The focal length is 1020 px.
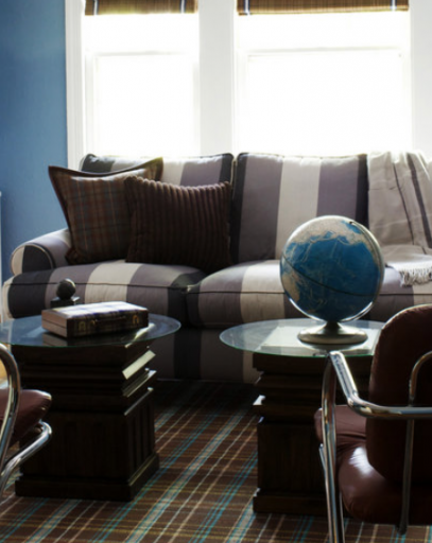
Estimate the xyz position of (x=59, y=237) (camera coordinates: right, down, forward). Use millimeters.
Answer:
(-695, -155, 4554)

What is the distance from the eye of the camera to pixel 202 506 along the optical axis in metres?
3.10

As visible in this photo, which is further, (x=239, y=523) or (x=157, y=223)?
(x=157, y=223)

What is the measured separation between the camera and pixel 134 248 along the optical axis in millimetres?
4419

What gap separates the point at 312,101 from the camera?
5562 mm

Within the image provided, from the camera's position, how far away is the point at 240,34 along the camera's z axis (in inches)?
220

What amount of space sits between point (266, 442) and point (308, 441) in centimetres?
12

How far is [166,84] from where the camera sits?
5718mm

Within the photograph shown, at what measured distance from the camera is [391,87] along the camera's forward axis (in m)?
5.50

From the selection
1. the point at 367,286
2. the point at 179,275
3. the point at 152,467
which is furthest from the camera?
the point at 179,275

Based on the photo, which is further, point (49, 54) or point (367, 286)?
point (49, 54)

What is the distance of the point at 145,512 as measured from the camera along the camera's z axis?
10.0 feet

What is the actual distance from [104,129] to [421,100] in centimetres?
178

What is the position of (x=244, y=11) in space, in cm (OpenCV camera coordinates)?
(16, -143, 554)

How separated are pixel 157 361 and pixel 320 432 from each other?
6.20ft

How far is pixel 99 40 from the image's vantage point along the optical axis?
575 centimetres

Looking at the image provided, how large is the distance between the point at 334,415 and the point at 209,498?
1012mm

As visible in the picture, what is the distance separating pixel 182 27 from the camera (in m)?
5.64

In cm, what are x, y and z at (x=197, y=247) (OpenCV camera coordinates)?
(-8, -10, 438)

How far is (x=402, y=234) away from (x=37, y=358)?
1886mm

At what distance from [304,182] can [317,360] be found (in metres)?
1.78

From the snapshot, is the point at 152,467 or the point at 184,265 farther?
the point at 184,265

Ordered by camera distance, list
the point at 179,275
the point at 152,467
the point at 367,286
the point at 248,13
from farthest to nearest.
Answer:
1. the point at 248,13
2. the point at 179,275
3. the point at 152,467
4. the point at 367,286
